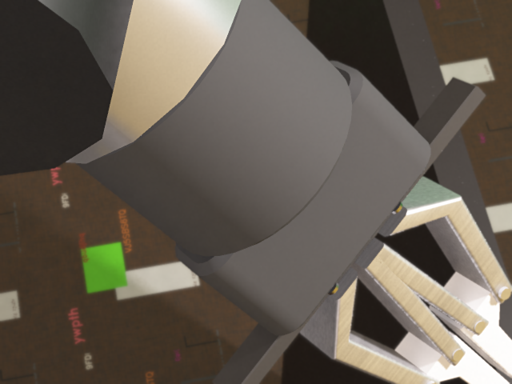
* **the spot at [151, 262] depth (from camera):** 183.7cm.
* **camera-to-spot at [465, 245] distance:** 43.3cm.
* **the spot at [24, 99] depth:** 30.1cm.
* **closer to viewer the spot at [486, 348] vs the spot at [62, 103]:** The spot at [62, 103].
